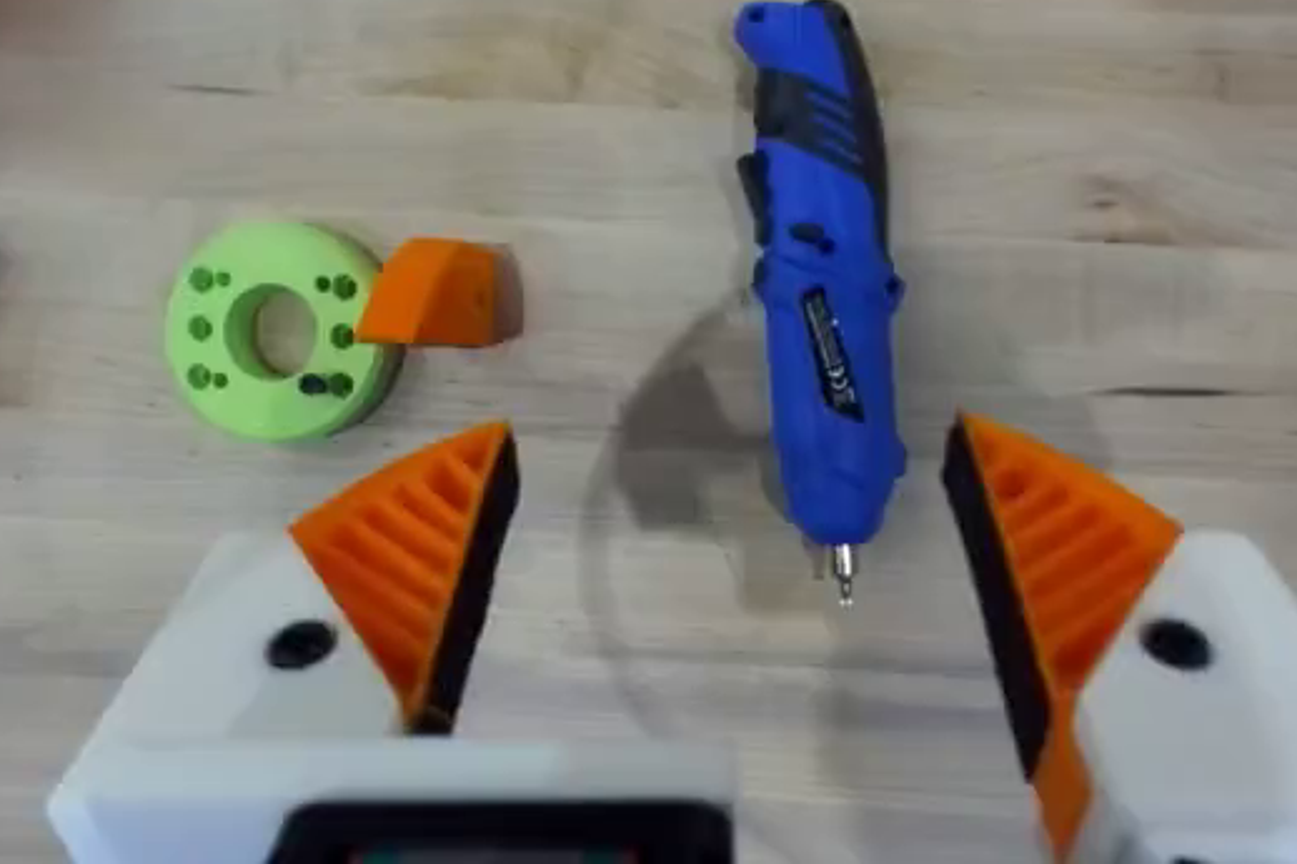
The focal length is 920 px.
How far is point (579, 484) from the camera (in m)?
0.38
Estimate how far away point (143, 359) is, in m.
0.39
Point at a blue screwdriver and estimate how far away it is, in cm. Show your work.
Position in the image: (817, 289)
Opposite edges: (763, 307), (899, 291)
Size in the image = √((899 - 763)² + (307 - 291)²) = 137 px
Actual size ≈ 5.3 cm
Depth = focal length × actual size / size in the image = 920 × 5.3 / 137 = 35.6 cm
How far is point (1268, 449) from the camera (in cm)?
36.9
